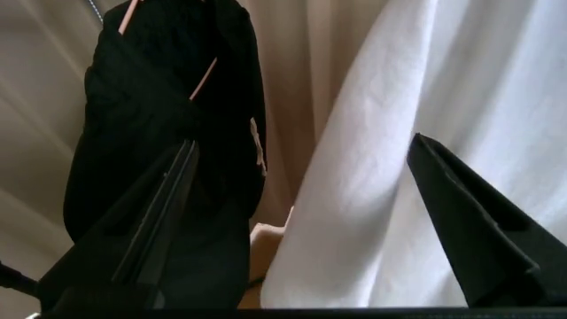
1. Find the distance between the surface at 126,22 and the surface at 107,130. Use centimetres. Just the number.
11.6
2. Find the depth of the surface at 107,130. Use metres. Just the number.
0.251
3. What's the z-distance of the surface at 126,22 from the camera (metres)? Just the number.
0.283
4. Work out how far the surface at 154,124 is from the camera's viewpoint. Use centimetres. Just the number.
27.7
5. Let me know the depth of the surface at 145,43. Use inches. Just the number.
12.4
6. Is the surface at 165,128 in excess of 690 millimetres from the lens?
Nope
